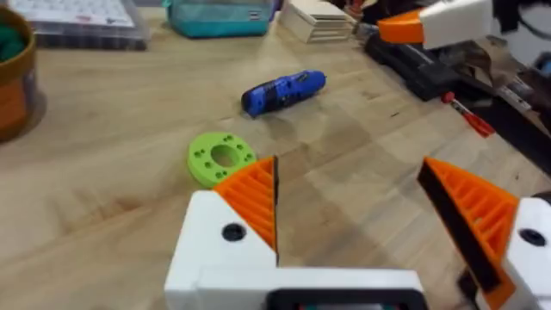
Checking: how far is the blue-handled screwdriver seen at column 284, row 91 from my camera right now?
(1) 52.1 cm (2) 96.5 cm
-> 1
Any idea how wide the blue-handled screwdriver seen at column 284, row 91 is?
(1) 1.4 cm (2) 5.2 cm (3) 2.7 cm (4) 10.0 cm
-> 2
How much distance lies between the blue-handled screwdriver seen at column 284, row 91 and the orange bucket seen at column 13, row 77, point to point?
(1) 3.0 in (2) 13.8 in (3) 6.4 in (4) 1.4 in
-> 2
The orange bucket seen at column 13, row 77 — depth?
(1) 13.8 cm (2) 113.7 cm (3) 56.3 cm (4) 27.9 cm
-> 4
